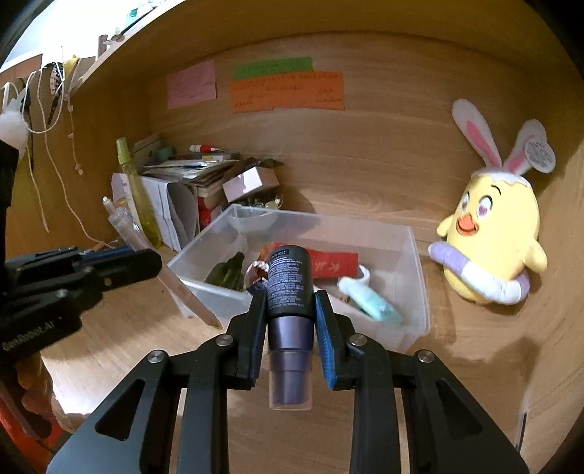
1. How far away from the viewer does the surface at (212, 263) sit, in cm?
Close to 28.7cm.
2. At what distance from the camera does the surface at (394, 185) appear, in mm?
Its depth is about 329mm.
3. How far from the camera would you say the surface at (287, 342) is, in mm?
Close to 94mm.
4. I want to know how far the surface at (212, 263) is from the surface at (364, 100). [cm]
The distance is about 32.1cm.
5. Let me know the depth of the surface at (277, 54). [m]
It's roughly 0.273m from the lens.
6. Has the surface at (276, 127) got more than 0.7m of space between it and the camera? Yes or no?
No
